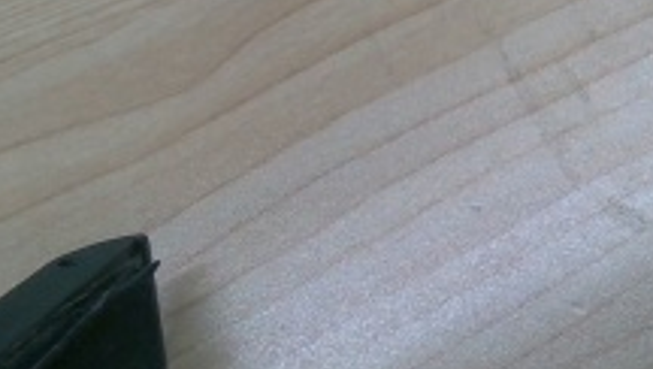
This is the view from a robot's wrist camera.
(1) Range to pixel column 545, row 346?
A) 3.7 inches
B) 5.4 inches
Solution: A
(2) What depth would a depth sensor at the camera report for pixel column 424, row 4?
A) 15.6 inches
B) 8.5 inches
C) 4.7 inches
D) 2.5 inches
Solution: C
(3) Out of pixel column 533, row 328 and pixel column 77, row 285, which one is the farther away?
A) pixel column 77, row 285
B) pixel column 533, row 328
Solution: B
(4) Distance of pixel column 436, row 107 from the lens?
A) 8.0 inches
B) 4.4 inches
C) 2.4 inches
D) 1.3 inches
Solution: B
(5) How far is pixel column 545, row 346 located from pixel column 424, row 4?
A) 4.6 inches
B) 2.5 inches
C) 1.3 inches
D) 8.5 inches
Solution: B
(6) What distance is there between pixel column 533, row 328 and pixel column 436, row 107?
A) 1.6 inches
B) 5.5 inches
C) 3.0 inches
Solution: A
(7) Range to pixel column 636, row 113?
A) 2.4 inches
B) 7.2 inches
C) 4.1 inches
Solution: C
(8) Range to pixel column 288, row 122?
A) 4.5 inches
B) 9.4 inches
Solution: A
